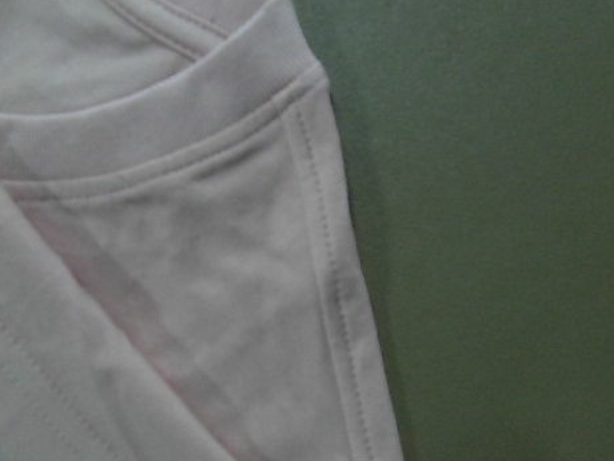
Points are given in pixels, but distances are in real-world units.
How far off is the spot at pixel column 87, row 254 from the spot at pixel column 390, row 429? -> As the crow flies, the spot at pixel column 390, row 429 to the spot at pixel column 87, row 254 is 0.083 meters.
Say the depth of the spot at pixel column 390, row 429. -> Along the camera's viewing axis, the spot at pixel column 390, row 429 is 0.143 meters out.
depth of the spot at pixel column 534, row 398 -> In this image, the depth of the spot at pixel column 534, row 398 is roughly 0.142 meters.
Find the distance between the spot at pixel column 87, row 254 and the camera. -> Judging by eye, the spot at pixel column 87, row 254 is 0.146 meters from the camera.
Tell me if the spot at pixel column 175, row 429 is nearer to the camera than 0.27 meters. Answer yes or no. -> yes
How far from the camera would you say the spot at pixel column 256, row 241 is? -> The spot at pixel column 256, row 241 appears at a camera distance of 0.144 meters.
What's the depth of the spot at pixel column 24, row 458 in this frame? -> The spot at pixel column 24, row 458 sits 0.144 meters from the camera.
